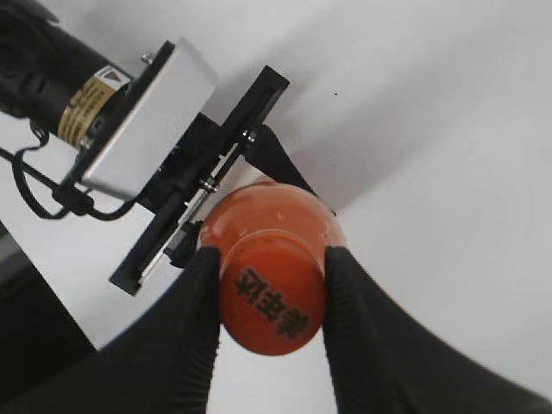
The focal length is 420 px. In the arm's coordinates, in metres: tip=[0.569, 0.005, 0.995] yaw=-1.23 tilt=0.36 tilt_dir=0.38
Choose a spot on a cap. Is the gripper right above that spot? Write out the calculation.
Cap: pixel (273, 303)
Spot straight below the gripper: (274, 279)
Offset right in the image ~ -0.001 m
Offset up in the image ~ -0.002 m
Image right, in the arm's axes = (cos(yaw), sin(yaw)) = (cos(-1.23), sin(-1.23)) = (0.334, -0.942)
Image up, in the arm's axes = (-sin(yaw), cos(yaw)) = (0.942, 0.334)
Move = offset right * image right + offset up * image up = -0.001 * (0.334, -0.942) + (-0.002) * (0.942, 0.334) = (-0.002, 0.000) m
New position = tip + move = (0.569, 0.005) + (-0.002, 0.000) = (0.567, 0.005) m
Length of the move = sqrt((-0.002)**2 + 0.000**2) = 0.002 m
Lined up (within 0.02 m)? 0.002 < 0.02, so yes
